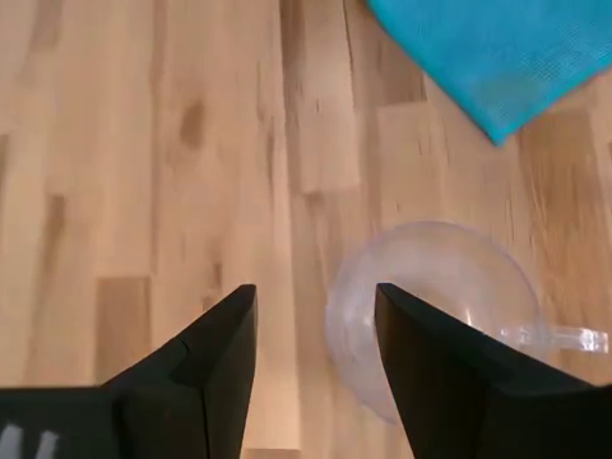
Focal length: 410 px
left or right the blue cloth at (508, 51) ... right
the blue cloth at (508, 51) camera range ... 0.25m
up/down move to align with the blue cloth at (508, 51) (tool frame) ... 0.07m up
